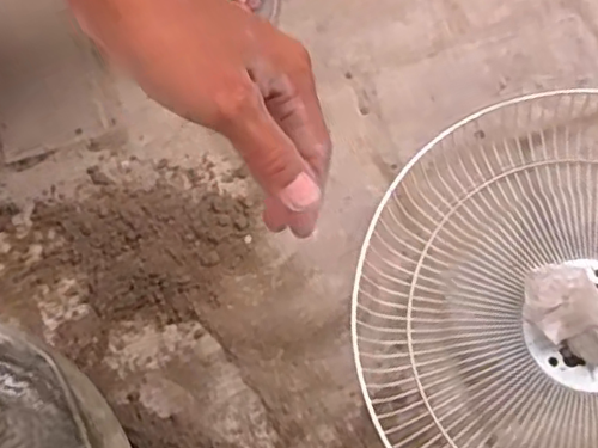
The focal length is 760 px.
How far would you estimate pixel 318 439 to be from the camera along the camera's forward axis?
0.576 metres

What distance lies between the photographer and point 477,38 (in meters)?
0.664

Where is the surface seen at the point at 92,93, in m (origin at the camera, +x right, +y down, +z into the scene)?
(-0.181, -0.115, 0.688)

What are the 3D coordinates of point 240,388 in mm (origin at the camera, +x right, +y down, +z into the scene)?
(-44, 128, 600)

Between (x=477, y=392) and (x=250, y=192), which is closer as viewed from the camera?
(x=477, y=392)

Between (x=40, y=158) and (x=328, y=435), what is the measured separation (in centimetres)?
34.3

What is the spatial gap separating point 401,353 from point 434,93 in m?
0.225

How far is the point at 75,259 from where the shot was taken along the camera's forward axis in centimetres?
64.4

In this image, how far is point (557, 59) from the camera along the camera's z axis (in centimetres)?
64.6

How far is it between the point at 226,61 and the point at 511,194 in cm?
35.7

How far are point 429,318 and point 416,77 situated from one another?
212mm

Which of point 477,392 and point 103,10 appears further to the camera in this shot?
point 477,392

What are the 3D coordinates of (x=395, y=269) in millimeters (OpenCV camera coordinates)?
(76, 36, 595)

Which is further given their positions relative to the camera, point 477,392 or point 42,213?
point 42,213

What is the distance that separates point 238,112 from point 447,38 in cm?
40.5

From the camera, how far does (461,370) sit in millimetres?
575

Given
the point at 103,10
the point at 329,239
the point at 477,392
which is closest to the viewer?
the point at 103,10

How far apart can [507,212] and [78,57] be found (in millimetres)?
404

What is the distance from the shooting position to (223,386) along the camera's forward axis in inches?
23.72

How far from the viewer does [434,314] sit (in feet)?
1.936

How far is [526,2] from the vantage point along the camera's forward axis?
2.217 ft

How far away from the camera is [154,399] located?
608mm

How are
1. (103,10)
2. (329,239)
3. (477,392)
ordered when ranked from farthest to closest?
(329,239), (477,392), (103,10)
